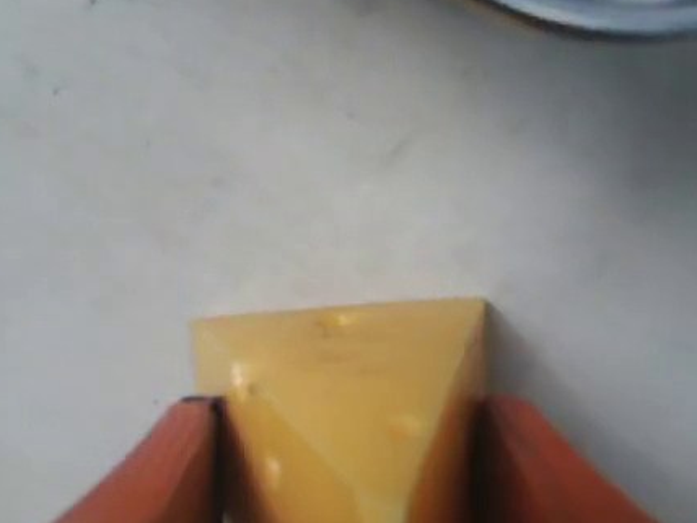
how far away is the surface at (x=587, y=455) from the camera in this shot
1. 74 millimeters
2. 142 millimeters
2
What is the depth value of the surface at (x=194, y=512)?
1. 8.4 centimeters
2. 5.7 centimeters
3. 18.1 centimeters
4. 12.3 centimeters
1
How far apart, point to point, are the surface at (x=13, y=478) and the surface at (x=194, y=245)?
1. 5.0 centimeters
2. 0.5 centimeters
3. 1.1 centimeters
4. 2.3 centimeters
1
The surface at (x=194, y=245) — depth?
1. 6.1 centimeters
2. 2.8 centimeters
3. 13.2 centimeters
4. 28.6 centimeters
3
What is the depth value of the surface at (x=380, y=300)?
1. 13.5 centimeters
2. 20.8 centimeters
1
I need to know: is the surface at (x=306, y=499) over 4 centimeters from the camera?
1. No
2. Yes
2
